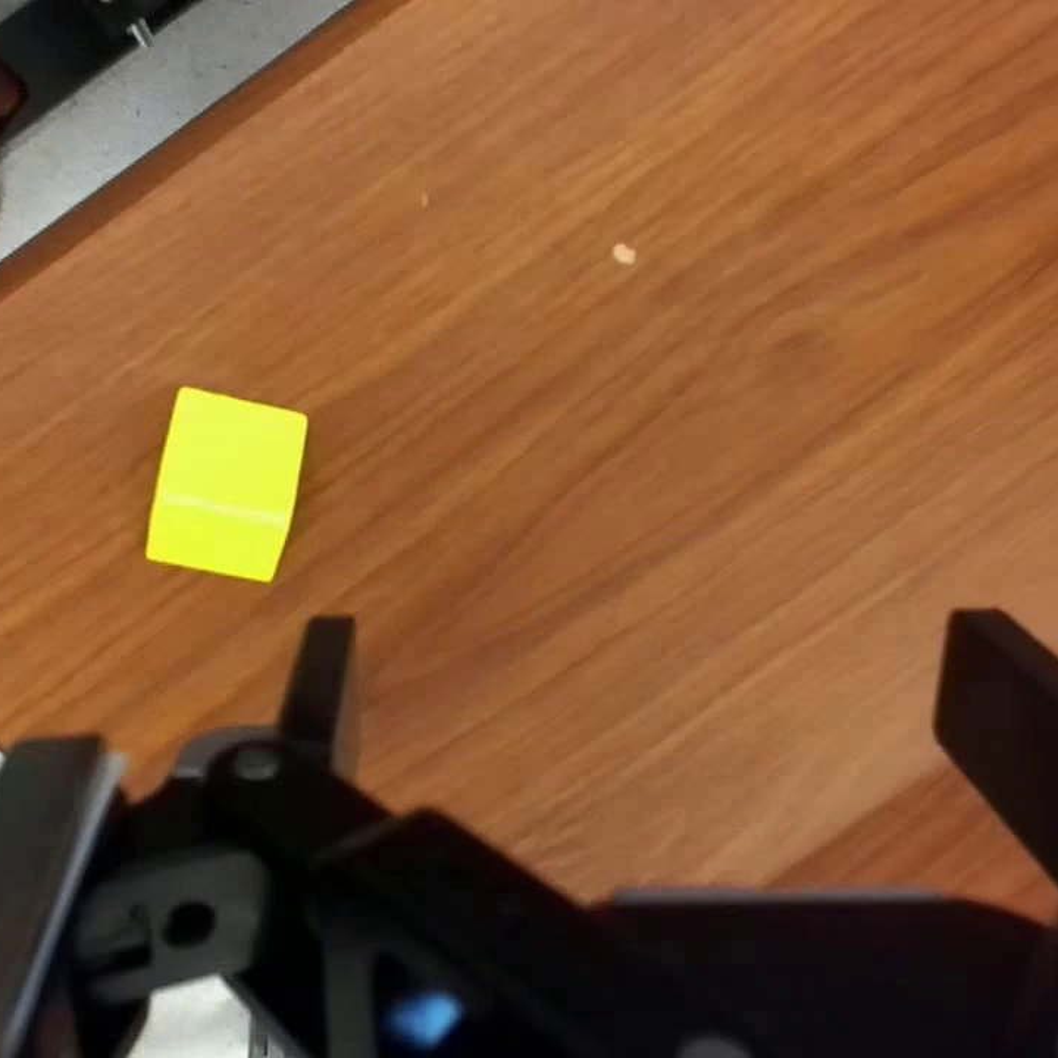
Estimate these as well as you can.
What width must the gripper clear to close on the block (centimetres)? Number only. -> 3.1
